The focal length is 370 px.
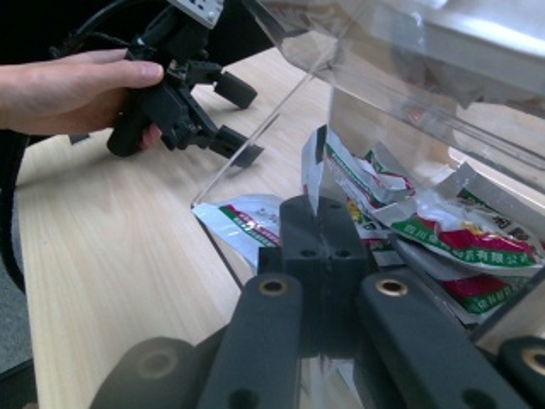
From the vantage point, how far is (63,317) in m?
0.24

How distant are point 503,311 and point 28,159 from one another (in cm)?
44.1

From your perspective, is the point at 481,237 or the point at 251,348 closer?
the point at 251,348

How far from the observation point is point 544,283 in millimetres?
98

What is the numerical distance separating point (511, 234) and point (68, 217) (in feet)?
1.04

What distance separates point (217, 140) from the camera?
0.991 feet

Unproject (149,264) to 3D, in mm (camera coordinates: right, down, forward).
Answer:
(-87, 43, 264)

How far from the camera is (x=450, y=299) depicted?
0.16 meters

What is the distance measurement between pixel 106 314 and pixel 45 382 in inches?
1.87

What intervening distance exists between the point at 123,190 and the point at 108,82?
95 mm

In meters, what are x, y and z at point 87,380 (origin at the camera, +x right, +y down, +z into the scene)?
(-0.105, 0.100, 0.211)

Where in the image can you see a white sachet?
(314,161)

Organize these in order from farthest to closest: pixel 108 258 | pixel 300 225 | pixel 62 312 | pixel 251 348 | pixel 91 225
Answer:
1. pixel 91 225
2. pixel 108 258
3. pixel 62 312
4. pixel 300 225
5. pixel 251 348

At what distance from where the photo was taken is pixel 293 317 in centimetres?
6.2

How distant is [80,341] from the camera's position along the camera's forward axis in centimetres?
22.9

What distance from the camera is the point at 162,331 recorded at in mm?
226

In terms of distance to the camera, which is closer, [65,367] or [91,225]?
[65,367]

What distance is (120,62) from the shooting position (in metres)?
0.27
